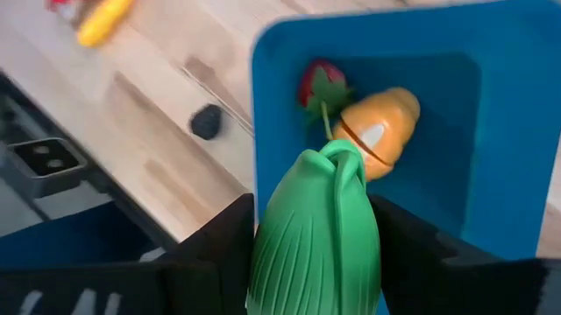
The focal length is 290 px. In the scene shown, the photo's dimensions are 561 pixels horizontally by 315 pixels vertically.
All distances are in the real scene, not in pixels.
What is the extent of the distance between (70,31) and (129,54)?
2.72 inches

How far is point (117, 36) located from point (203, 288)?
10.19 inches

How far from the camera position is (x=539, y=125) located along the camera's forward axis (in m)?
0.159

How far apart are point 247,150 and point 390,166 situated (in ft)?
0.354

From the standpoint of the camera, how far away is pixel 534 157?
0.534ft

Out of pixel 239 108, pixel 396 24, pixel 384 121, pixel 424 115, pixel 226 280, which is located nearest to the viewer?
pixel 226 280

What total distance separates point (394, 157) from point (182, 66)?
17.3 cm

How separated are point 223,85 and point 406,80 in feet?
0.424

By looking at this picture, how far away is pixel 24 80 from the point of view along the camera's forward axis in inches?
11.31

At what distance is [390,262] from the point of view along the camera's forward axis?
0.262 feet

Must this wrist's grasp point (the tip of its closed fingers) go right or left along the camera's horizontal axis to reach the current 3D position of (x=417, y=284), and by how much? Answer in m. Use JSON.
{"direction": "right", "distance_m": 0.020}

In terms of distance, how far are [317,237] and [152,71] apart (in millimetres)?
219

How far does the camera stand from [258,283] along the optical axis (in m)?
0.080

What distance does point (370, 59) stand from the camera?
179mm

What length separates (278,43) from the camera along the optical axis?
144mm

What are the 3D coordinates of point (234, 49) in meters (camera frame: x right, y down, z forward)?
(-0.038, -0.080, 0.208)

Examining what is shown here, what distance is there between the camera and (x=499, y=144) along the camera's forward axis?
0.549 feet

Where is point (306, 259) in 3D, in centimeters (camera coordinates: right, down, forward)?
(0.5, 2.7, 7.5)

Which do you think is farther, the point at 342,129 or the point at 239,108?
the point at 239,108

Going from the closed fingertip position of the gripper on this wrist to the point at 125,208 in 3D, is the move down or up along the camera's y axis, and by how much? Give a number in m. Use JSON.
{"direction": "down", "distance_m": 0.032}

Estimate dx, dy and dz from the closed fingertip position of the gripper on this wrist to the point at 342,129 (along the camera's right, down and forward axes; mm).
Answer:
(22, -35, 58)

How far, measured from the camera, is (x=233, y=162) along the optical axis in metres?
0.229

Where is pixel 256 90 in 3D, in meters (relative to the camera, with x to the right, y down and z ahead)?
(-0.015, -0.033, 0.140)

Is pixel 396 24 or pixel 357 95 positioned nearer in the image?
pixel 396 24

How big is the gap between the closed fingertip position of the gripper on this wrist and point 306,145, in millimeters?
99

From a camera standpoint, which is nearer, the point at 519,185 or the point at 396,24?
the point at 396,24

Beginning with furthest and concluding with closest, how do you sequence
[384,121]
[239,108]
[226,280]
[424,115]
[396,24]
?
[239,108] → [424,115] → [384,121] → [396,24] → [226,280]
